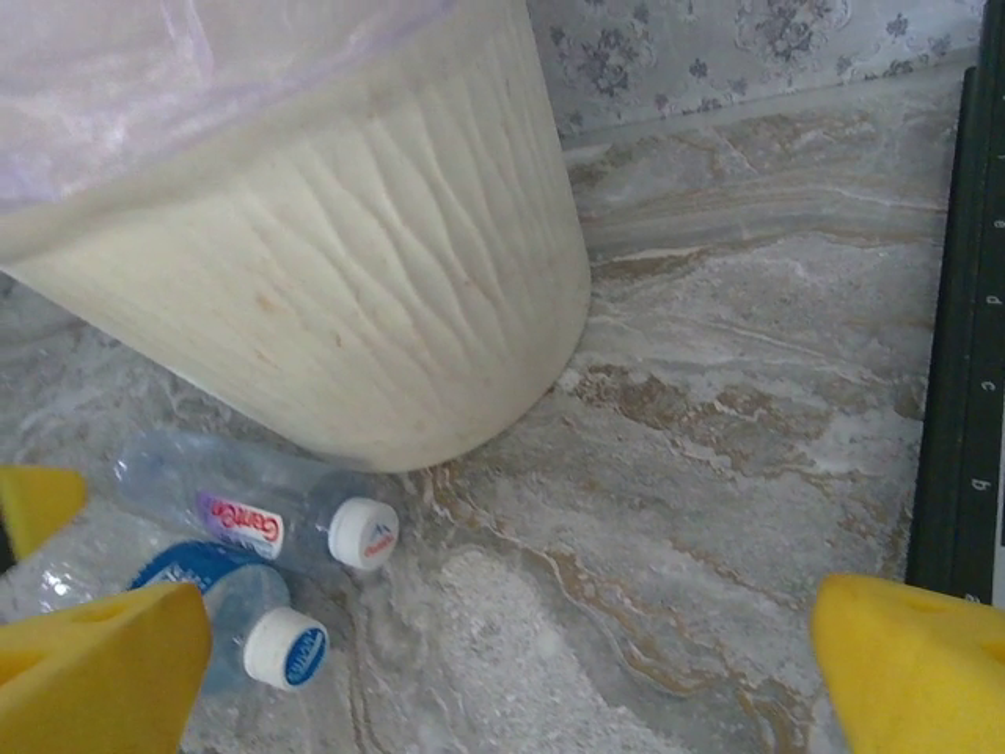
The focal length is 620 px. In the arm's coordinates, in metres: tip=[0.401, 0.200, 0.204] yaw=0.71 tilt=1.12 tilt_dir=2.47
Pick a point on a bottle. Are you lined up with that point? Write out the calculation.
Bottle: pixel (302, 511)
Spot straight below the gripper: (682, 739)
Gap right in the picture ~ -0.152 m
Gap up in the picture ~ 0.096 m
Picture right, in the arm's axes = (cos(yaw), sin(yaw)) = (cos(0.71), sin(0.71)) = (0.758, 0.652)
Picture up, in the arm's axes = (-sin(yaw), cos(yaw)) = (-0.652, 0.758)
Move = gap right * picture right + gap up * picture up = -0.152 * (0.758, 0.652) + 0.096 * (-0.652, 0.758) = (-0.178, -0.026) m
Target = tip + move = (0.401, 0.200) + (-0.178, -0.026) = (0.223, 0.174) m
Distance to move = sqrt((-0.178)**2 + (-0.026)**2) = 0.180 m
Lined up (within 0.02 m)? 0.180 >= 0.02, so no
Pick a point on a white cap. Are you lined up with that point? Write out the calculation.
White cap: pixel (288, 643)
Spot straight below the gripper: (682, 739)
Gap right in the picture ~ -0.150 m
Gap up in the picture ~ 0.038 m
Picture right, in the arm's axes = (cos(yaw), sin(yaw)) = (cos(0.71), sin(0.71)) = (0.758, 0.652)
Picture up, in the arm's axes = (-sin(yaw), cos(yaw)) = (-0.652, 0.758)
Move = gap right * picture right + gap up * picture up = -0.150 * (0.758, 0.652) + 0.038 * (-0.652, 0.758) = (-0.138, -0.069) m
Target = tip + move = (0.401, 0.200) + (-0.138, -0.069) = (0.263, 0.131) m
Distance to move = sqrt((-0.138)**2 + (-0.069)**2) = 0.154 m
Lined up (within 0.02 m)? 0.154 >= 0.02, so no
